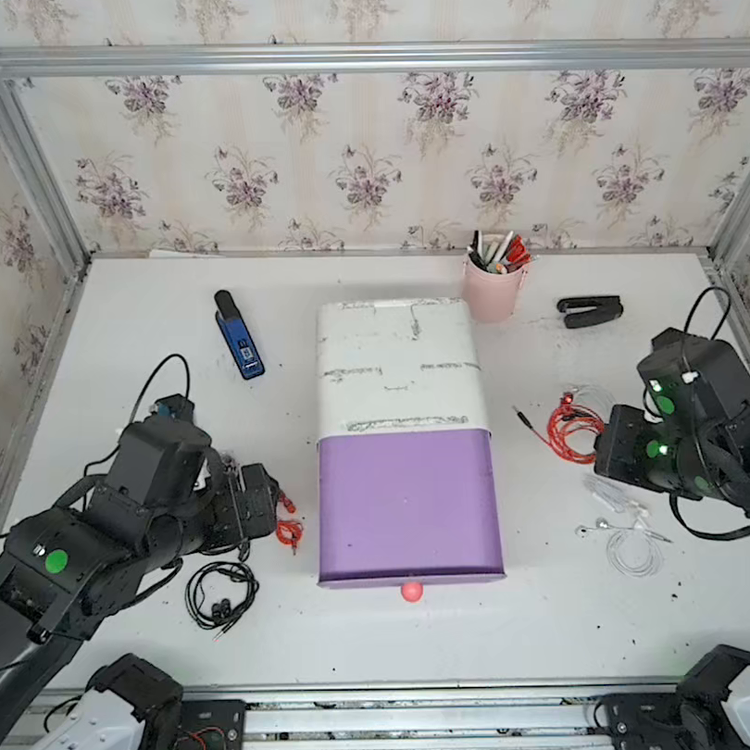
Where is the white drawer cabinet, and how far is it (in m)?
(379, 364), 0.797 m
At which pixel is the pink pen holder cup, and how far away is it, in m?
(496, 268), 1.043 m
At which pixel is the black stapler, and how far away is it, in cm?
(601, 307), 113.0 cm
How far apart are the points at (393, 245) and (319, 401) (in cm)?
53.6
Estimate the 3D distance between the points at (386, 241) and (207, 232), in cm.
32.7
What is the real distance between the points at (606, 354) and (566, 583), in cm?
38.9
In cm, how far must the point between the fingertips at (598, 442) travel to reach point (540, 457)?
6.2
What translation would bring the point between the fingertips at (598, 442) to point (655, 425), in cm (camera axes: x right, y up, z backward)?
1.4, 3.4, 10.8
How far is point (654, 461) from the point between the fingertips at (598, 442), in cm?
13.0
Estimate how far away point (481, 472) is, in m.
0.78
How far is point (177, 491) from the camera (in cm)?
52.8
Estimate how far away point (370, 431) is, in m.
0.74
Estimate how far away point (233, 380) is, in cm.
105.7
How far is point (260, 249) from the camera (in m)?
1.25
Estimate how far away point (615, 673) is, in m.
0.79
